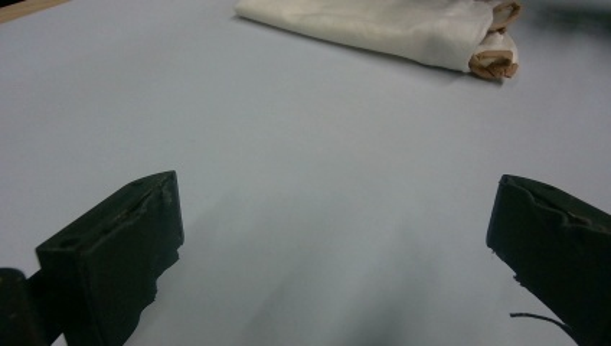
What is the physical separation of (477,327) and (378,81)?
16.9 centimetres

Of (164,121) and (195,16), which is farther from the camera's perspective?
(195,16)

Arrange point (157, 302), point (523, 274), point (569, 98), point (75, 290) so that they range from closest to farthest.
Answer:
point (75, 290) → point (523, 274) → point (157, 302) → point (569, 98)

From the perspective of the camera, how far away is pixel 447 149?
0.616 feet

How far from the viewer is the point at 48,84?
221 millimetres

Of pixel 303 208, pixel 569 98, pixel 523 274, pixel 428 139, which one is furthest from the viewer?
pixel 569 98

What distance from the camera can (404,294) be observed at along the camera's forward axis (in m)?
0.13

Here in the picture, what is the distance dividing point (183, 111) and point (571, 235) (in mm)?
202

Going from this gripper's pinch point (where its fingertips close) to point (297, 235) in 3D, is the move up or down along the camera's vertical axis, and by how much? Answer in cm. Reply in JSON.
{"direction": "down", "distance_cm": 2.2}

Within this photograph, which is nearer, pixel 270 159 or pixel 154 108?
pixel 270 159

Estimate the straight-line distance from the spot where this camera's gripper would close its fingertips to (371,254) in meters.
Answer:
0.05

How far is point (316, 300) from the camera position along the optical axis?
12.9 centimetres

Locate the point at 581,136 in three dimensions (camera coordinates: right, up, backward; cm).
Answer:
(17.6, 2.4, -19.8)

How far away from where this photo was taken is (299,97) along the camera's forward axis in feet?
0.71

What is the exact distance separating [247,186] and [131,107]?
10.6 centimetres

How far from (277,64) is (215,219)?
0.14 meters

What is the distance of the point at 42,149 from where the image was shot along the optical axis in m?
0.18

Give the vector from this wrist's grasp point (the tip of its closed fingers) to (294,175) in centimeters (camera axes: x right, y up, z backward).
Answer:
(-1.6, 0.6, -5.8)

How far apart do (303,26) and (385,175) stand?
0.555ft

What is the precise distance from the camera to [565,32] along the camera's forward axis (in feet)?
0.96

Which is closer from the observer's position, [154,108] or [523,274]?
[523,274]

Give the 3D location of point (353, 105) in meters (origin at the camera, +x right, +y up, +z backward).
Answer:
(0.032, 0.046, -0.212)

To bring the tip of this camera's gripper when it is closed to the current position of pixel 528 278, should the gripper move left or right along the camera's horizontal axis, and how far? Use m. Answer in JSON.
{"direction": "right", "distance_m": 0.044}

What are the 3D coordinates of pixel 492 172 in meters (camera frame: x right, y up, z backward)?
(0.106, 0.001, -0.177)

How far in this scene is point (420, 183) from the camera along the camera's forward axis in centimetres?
17.0

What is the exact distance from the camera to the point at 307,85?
225 millimetres

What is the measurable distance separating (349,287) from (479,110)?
157 millimetres
